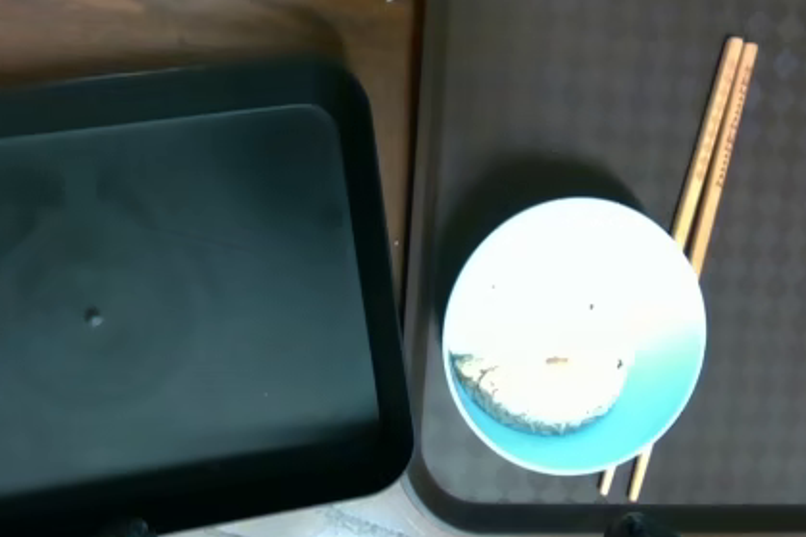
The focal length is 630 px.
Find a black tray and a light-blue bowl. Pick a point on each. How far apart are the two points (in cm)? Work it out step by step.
Black tray: pixel (79, 328), depth ≈ 28.8 cm
Light-blue bowl: pixel (576, 251), depth ≈ 29.4 cm
Gap across the image ≈ 23.4 cm
Depth gap = 29.4 − 28.8 = 0.6 cm
Straight-line distance = √(gap across the image² + depth gap²) = √(23.4² + 0.6²) = 23.4 cm
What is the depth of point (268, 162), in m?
0.292
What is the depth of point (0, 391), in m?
0.287
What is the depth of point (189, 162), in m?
0.288
